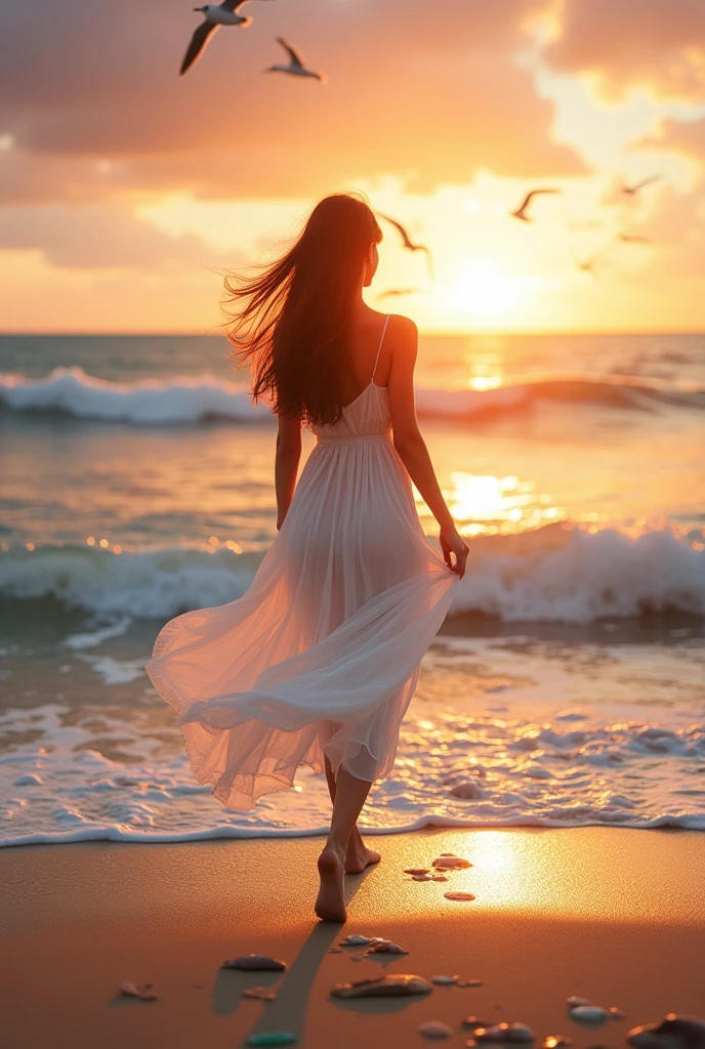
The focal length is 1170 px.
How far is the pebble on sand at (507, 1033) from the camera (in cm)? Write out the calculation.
Endpoints: (472, 1033), (533, 1033)
Actual span ≈ 13.3 cm
Apparent span = 533 - 472 = 61 px
Distance = focal length * actual span / apparent span = 1170 * 13.3 / 61 = 255.1 cm
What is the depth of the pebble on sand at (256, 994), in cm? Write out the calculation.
Endpoints: (242, 992), (275, 996)
Actual span ≈ 8.1 cm
Apparent span = sqrt((275 - 242)^2 + (996 - 992)^2) = 33 px
Distance = focal length * actual span / apparent span = 1170 * 8.1 / 33 = 287.2 cm
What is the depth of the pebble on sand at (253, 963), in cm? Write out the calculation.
Endpoints: (221, 964), (285, 964)
Actual span ≈ 16.3 cm
Apparent span = 285 - 221 = 64 px
Distance = focal length * actual span / apparent span = 1170 * 16.3 / 64 = 298.0 cm
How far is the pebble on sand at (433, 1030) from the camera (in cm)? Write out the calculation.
Endpoints: (418, 1030), (451, 1030)
Actual span ≈ 7.5 cm
Apparent span = 451 - 418 = 33 px
Distance = focal length * actual span / apparent span = 1170 * 7.5 / 33 = 265.9 cm
